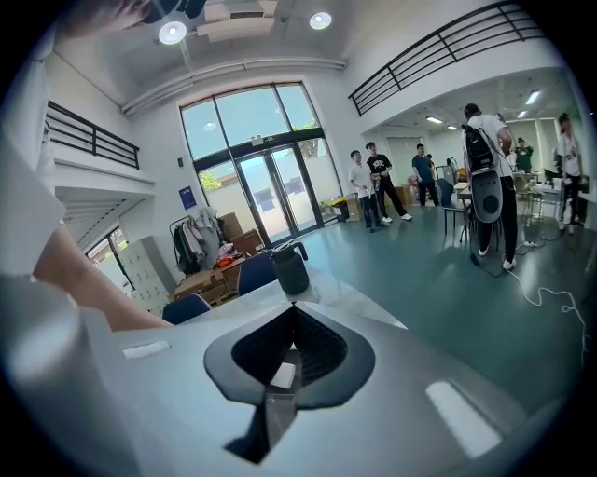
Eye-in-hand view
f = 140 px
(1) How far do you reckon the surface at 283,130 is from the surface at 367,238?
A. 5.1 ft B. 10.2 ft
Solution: B.
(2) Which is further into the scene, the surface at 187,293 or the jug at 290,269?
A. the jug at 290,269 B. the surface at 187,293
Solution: B.
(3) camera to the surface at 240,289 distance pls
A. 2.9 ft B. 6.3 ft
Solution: A.
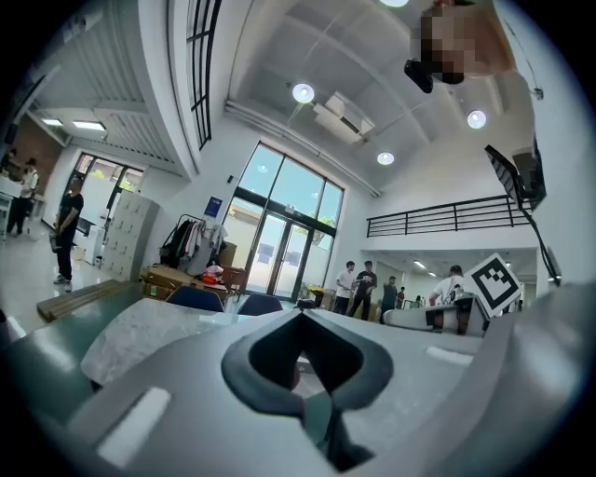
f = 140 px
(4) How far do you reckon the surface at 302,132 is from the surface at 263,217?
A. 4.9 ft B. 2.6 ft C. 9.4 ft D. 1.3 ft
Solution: C.
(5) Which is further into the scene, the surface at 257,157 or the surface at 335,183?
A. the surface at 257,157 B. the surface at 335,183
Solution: B.
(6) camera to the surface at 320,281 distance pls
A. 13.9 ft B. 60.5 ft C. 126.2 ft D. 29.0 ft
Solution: A.
